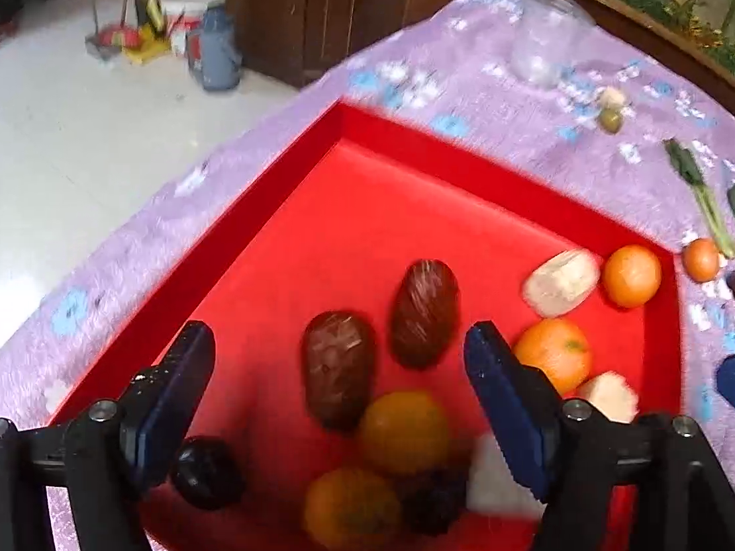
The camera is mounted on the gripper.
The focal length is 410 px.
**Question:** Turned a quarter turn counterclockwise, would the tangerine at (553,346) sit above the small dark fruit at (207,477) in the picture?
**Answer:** yes

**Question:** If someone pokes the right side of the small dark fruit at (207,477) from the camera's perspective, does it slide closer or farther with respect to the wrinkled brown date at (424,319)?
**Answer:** farther

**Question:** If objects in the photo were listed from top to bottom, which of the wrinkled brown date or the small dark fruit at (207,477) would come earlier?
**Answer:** the wrinkled brown date

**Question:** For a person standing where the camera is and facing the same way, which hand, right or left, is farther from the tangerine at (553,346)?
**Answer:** left

